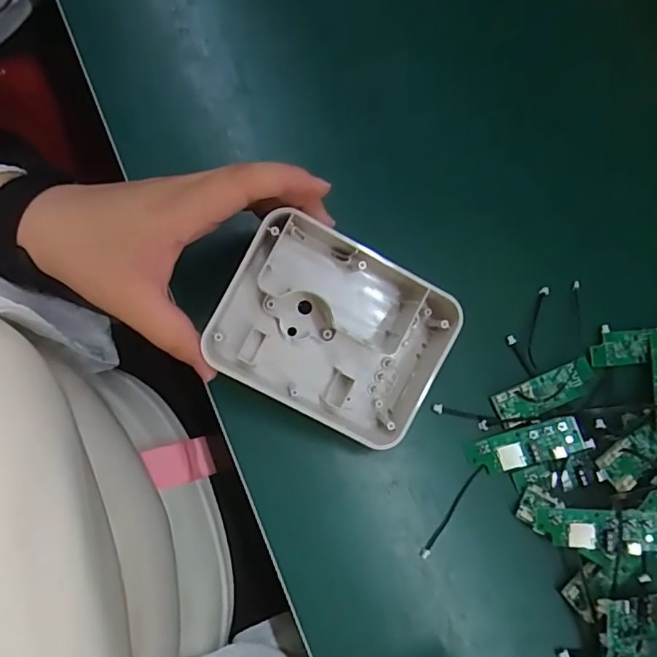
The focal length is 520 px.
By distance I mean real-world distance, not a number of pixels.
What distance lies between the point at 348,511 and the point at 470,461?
0.276 ft

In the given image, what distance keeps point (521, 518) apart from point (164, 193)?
28.2 centimetres

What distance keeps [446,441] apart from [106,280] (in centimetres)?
22.5

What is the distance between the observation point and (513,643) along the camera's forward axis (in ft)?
1.023

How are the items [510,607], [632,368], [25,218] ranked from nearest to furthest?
[25,218] < [510,607] < [632,368]

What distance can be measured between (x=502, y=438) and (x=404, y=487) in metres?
0.070

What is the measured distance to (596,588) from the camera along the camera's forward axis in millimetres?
309

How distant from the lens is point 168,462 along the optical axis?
1.250 feet

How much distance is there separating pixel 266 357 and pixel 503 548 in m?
0.189

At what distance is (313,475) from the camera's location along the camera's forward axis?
1.087 feet

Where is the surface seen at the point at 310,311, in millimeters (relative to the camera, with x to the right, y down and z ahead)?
(-11, -11, 327)

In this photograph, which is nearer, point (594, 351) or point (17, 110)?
point (594, 351)

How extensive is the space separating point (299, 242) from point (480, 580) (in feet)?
0.769

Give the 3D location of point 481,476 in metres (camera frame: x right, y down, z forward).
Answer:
(0.097, 0.094, 0.333)

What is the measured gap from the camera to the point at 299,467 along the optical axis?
1.085 feet

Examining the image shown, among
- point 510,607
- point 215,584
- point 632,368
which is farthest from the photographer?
point 215,584

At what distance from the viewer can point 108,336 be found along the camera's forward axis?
1.249 ft

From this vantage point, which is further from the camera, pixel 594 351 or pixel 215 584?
pixel 215 584

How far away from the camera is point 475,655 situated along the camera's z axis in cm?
30.8

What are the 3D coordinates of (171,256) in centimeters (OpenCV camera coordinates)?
(-8.2, -3.8, 27.5)

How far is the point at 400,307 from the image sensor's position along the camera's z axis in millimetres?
332

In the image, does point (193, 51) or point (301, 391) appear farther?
point (193, 51)

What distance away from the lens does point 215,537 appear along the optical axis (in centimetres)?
40.3
